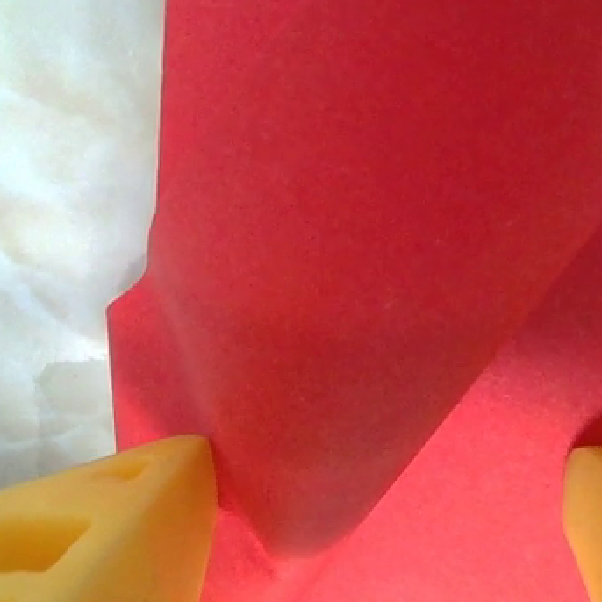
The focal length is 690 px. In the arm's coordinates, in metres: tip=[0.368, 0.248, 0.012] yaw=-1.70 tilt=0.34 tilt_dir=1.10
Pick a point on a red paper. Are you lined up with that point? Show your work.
Red paper: pixel (423, 111)
Spot straight below the gripper: (400, 468)
Offset right in the image ≈ 0.004 m
Offset up in the image ≈ 0.049 m
Image right, in the arm's axes = (cos(yaw), sin(yaw)) = (cos(-1.70), sin(-1.70)) = (-0.129, -0.992)
Image up, in the arm's axes = (-sin(yaw), cos(yaw)) = (0.992, -0.129)
Move = offset right * image right + offset up * image up = 0.004 * (-0.129, -0.992) + 0.049 * (0.992, -0.129) = (0.048, -0.010) m
Goal = tip + move = (0.368, 0.248) + (0.048, -0.010) = (0.416, 0.238) m
Distance to move = sqrt(0.048^2 + (-0.010)^2) = 0.049 m
Lined up (within 0.02 m)? 0.049 >= 0.02, so no
